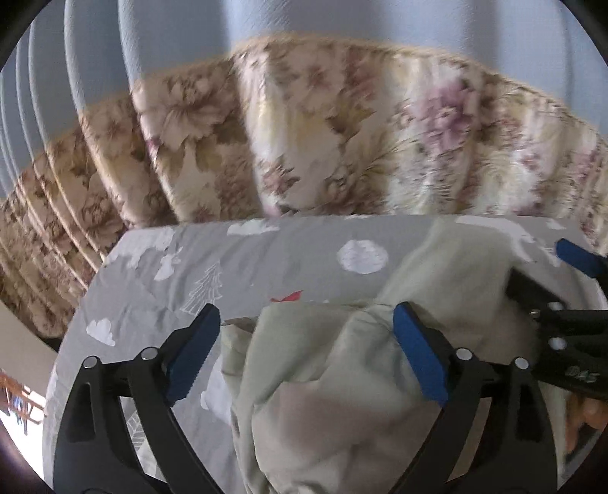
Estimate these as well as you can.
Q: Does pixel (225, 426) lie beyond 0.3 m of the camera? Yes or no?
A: No.
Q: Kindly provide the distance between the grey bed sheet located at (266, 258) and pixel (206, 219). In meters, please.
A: Roughly 0.181 m.
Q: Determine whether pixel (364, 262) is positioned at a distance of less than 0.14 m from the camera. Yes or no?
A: No.
